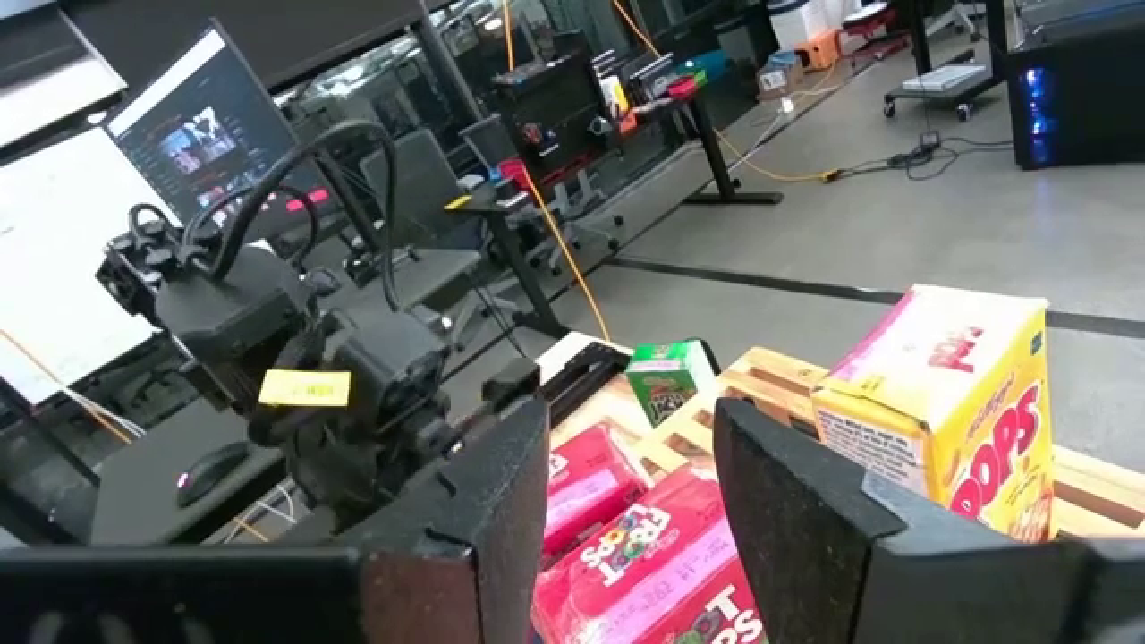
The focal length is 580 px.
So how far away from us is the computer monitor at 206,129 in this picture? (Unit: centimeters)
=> 110.0cm
